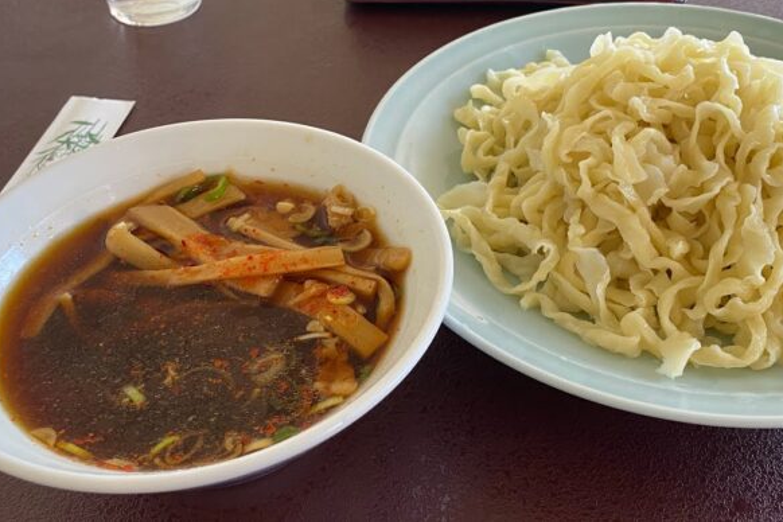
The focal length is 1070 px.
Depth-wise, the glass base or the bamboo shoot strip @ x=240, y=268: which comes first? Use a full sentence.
Checking the glass base against the bamboo shoot strip @ x=240, y=268, the one with less depth is the bamboo shoot strip.
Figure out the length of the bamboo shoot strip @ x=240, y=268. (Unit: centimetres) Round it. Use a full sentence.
At its longest, the bamboo shoot strip @ x=240, y=268 measures roughly 8 cm.
